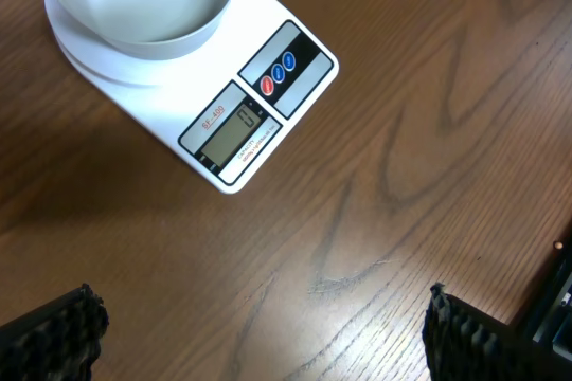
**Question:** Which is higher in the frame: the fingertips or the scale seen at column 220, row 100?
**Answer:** the scale seen at column 220, row 100

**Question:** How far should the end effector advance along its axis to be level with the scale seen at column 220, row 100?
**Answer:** 20.4 cm

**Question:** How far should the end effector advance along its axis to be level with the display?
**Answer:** 19.1 cm

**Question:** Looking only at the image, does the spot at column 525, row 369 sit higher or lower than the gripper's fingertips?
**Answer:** lower

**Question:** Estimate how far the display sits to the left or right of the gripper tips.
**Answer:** left 3.1 cm

